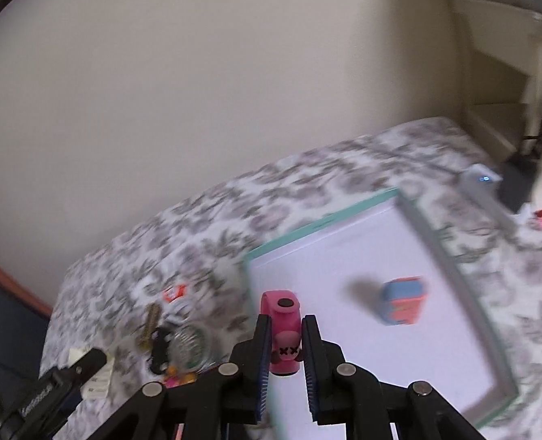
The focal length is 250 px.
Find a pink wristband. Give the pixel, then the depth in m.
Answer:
[280, 306], 0.112 m

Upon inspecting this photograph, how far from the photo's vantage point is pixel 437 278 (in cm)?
22.7

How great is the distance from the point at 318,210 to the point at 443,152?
247 millimetres

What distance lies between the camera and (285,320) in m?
0.10

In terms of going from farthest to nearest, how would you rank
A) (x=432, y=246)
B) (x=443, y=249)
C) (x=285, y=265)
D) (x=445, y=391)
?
(x=285, y=265) > (x=432, y=246) > (x=443, y=249) > (x=445, y=391)

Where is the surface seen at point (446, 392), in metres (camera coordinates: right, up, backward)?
(0.165, -0.155, -0.147)

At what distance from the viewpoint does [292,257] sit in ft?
1.07

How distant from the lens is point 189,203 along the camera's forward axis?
1.764 feet

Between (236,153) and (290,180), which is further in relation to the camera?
(236,153)

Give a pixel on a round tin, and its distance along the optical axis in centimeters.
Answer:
(190, 345), 27.3 centimeters

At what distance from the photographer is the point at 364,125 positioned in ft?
1.51

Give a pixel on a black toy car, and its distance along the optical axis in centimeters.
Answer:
(159, 349), 29.1 centimeters

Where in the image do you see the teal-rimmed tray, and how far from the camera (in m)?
[321,224], 0.318 m

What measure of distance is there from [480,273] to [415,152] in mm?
236

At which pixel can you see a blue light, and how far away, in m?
[481, 178], 0.249 m

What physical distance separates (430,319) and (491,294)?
84mm

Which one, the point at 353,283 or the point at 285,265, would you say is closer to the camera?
the point at 353,283

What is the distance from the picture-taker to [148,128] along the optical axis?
0.45 m

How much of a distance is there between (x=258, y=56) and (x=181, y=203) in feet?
1.17

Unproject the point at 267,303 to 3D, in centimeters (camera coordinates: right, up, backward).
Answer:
(-0.2, -4.0, -11.6)

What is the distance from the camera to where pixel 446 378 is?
0.513ft

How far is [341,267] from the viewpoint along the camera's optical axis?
0.29 meters
